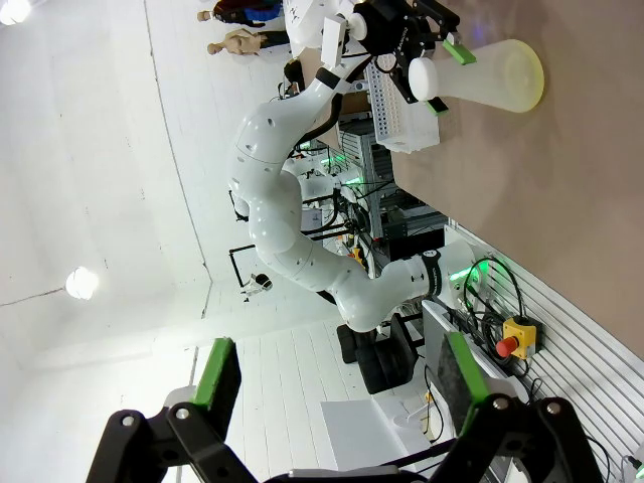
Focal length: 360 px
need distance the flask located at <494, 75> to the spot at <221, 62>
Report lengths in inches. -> 170.1
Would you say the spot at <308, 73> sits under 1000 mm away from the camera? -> no
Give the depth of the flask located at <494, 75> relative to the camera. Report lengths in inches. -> 14.9
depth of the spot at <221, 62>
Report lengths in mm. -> 3917
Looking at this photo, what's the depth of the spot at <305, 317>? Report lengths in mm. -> 4026
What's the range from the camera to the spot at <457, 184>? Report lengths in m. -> 0.696
